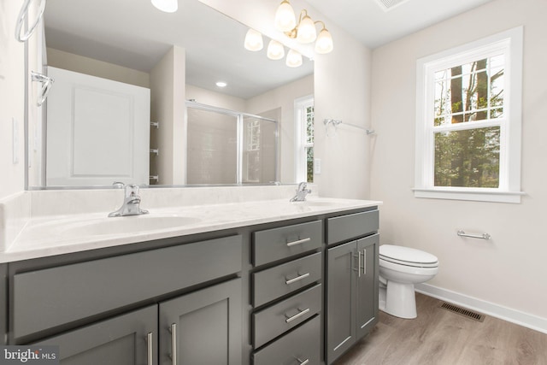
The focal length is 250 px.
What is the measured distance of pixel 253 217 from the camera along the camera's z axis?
1.02 meters

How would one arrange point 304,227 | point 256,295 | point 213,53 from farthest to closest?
point 213,53
point 304,227
point 256,295

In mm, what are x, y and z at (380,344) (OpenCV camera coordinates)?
(700, 1059, 1639)

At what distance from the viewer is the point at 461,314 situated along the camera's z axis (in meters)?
2.02

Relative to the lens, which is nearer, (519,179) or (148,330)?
(148,330)

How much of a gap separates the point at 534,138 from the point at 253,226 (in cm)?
221

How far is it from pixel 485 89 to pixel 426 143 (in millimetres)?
601

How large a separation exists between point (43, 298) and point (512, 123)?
280cm

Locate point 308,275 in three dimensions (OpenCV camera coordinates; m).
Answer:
(0.17, 0.45, 1.20)

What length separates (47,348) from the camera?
560mm

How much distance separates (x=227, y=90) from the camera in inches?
63.9

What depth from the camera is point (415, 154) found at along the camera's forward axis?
243 cm

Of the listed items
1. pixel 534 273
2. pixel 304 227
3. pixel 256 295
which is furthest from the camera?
pixel 534 273

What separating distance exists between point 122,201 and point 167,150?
0.34 m

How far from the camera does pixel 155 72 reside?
129 cm

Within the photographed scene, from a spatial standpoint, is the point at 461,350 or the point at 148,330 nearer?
the point at 148,330

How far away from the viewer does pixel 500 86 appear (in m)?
2.05

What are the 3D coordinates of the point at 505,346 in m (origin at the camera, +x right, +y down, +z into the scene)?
(1.49, 1.06, 1.62)

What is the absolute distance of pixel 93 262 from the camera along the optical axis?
2.03ft

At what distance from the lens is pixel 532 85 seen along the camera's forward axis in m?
1.85

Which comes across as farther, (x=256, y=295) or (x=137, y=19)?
(x=137, y=19)

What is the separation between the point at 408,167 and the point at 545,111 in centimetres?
98

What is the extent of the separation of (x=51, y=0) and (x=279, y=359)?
1.79m
